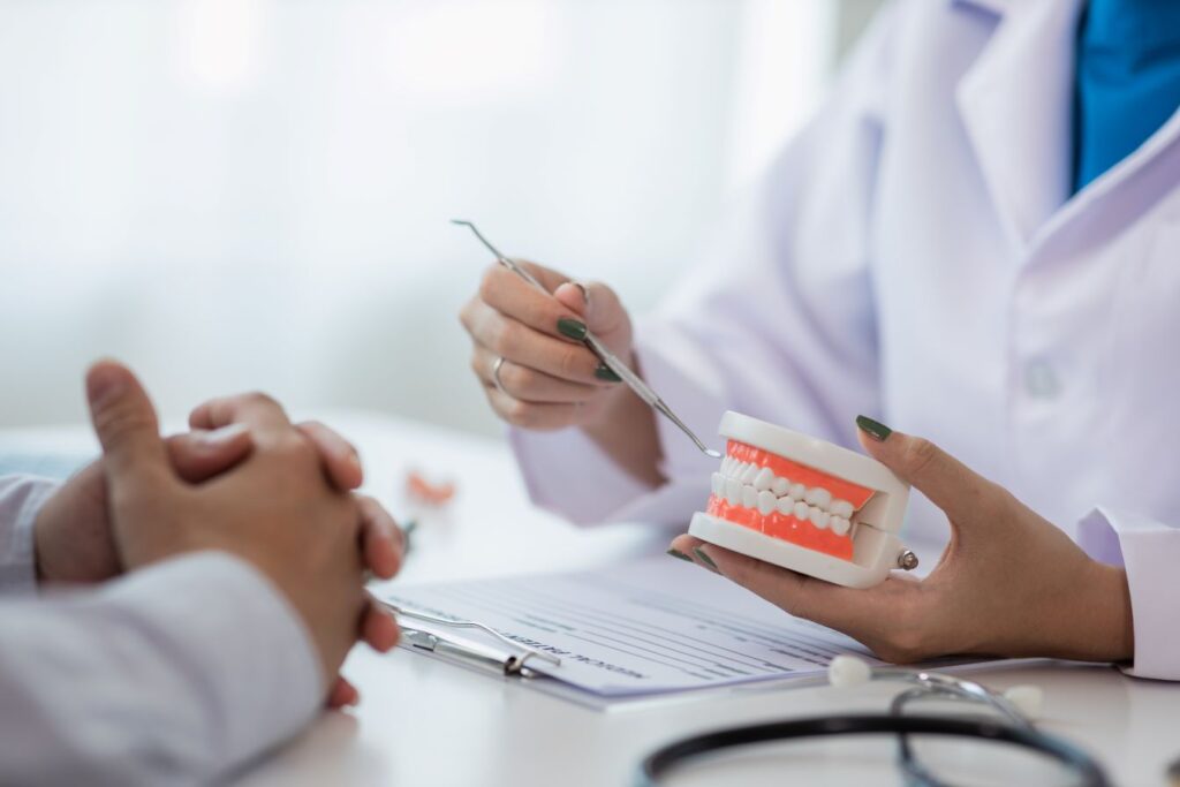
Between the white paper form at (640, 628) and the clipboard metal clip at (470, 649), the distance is 4 inches.
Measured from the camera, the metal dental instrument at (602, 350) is 37 inches away.
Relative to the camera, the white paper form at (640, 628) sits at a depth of 33 inches.
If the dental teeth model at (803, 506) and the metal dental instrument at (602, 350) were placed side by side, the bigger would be the metal dental instrument.
